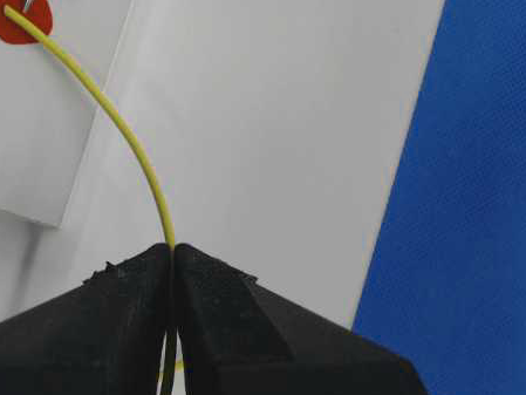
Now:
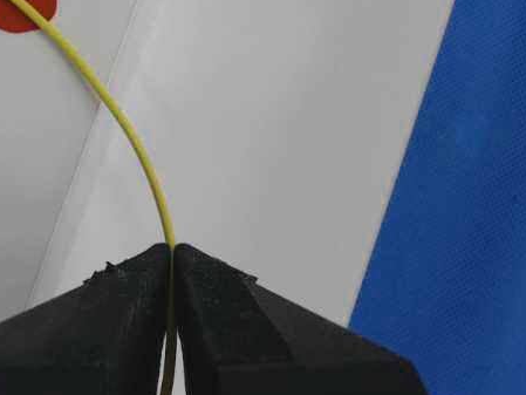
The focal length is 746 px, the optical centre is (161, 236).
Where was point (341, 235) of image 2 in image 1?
[398, 29]
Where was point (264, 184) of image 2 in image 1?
out of view
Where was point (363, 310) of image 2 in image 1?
[422, 108]
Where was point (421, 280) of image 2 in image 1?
[476, 80]
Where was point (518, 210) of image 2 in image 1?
out of view
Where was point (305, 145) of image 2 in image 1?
out of view
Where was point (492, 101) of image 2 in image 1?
out of view
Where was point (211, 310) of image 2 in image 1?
on the gripper
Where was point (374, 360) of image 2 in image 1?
on the gripper
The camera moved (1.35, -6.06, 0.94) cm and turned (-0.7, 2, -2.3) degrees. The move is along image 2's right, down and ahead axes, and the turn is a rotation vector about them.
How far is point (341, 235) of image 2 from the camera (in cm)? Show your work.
In image 1: (398, 29)
Lens distortion: small
With the camera's turn undone = (398, 29) rotated by (0.7, -2, 2.3) degrees = (379, 31)
Shift in y = 31 - 235 = -204 px
Pixels from centre = 31 - 236 = -205 px
Depth = (focal length * move down - pixels from centre * move ahead) / shift = (746 * (-6.06) - (-205) * 0.94) / (-204) = (-4520.76 - (-192.7)) / (-204) = -4328.06 / (-204) = 21.2 cm
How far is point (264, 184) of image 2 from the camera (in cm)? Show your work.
In image 1: out of view, so can't triangulate
Depth ≈ 20.7 cm
